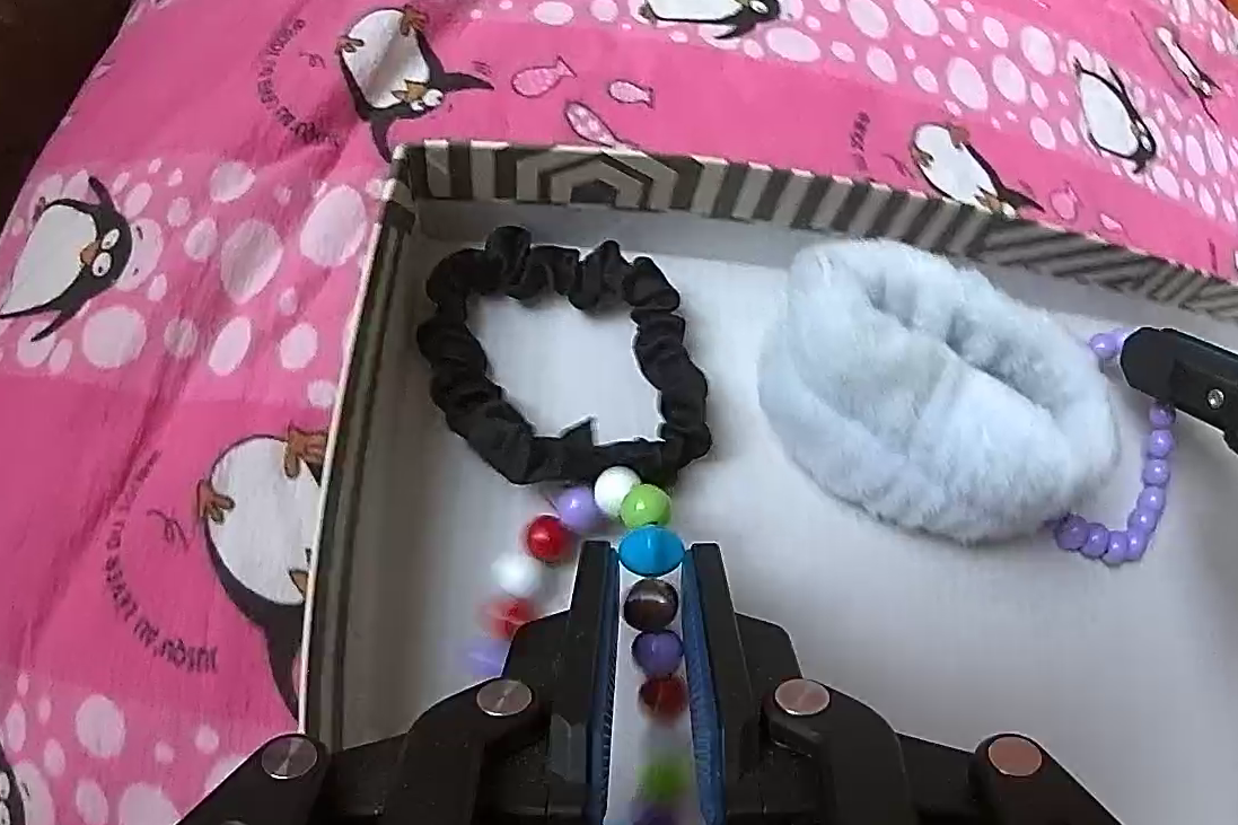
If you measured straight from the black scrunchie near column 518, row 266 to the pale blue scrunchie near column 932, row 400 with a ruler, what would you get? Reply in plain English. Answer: Straight-line distance, the black scrunchie near column 518, row 266 to the pale blue scrunchie near column 932, row 400: 3.8 inches.
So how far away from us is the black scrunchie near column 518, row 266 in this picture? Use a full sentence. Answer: The black scrunchie near column 518, row 266 sits 6.3 inches from the camera.
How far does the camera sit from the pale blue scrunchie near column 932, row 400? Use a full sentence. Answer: From the viewpoint of this photo, the pale blue scrunchie near column 932, row 400 is 5.1 inches away.
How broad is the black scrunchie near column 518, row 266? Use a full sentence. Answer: To grasp the black scrunchie near column 518, row 266, the gripper must open about 2.3 inches.
